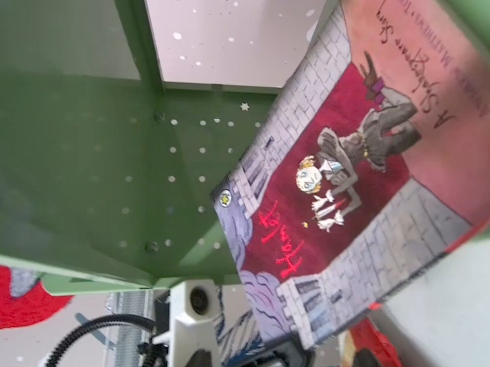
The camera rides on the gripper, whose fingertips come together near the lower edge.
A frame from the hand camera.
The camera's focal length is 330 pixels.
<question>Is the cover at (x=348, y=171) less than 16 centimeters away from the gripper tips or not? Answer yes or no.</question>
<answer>Yes.</answer>
